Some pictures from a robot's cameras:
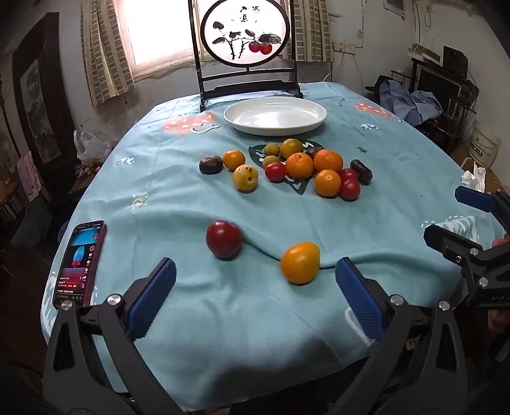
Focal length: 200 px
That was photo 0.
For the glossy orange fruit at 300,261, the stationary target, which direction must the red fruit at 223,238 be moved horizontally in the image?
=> Right.
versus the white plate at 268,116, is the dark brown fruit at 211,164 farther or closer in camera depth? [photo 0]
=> Closer.
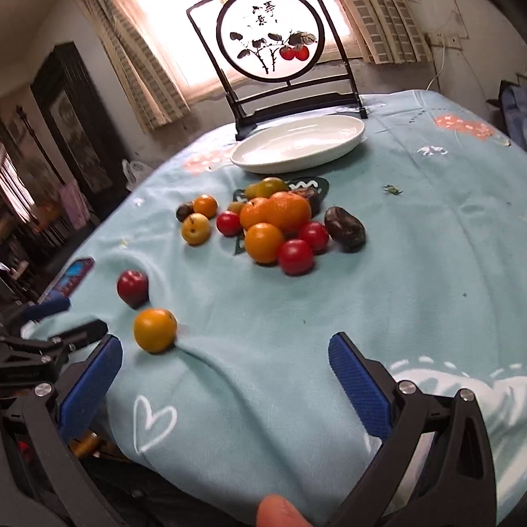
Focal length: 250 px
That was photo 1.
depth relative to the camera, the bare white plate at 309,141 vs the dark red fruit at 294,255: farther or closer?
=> Farther.
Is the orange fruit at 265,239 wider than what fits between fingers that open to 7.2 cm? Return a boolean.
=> False
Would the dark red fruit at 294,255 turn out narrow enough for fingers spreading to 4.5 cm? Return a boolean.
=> True
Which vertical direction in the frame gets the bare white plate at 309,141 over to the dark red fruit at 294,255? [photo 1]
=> Down.
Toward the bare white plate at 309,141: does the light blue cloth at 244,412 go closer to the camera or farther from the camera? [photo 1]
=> Farther.
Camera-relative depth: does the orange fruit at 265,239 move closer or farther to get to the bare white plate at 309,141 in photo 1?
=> Farther.
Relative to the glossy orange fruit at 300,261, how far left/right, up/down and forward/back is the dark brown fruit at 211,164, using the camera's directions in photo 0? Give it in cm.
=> 11.3 cm to the left, 11.6 cm up and 14.7 cm forward.
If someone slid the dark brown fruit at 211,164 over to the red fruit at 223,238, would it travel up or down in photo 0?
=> Down.
